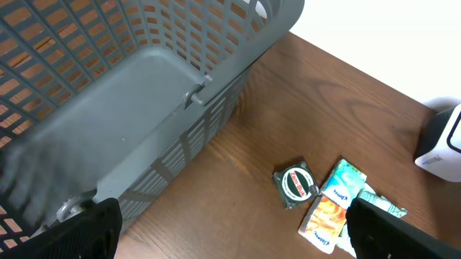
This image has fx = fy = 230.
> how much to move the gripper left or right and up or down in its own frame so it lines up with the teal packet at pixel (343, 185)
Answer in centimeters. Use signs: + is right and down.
(19, 19)
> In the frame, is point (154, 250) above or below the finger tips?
below
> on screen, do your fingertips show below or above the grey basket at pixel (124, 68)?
below
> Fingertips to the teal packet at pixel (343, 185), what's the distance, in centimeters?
36
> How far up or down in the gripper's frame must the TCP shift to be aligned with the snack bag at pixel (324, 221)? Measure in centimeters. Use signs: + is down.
23
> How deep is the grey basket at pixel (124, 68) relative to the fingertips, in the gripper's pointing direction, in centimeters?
38
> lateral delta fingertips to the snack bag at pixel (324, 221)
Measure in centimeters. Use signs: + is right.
15
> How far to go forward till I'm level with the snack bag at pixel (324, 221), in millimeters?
201
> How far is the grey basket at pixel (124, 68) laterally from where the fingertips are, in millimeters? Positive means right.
-209
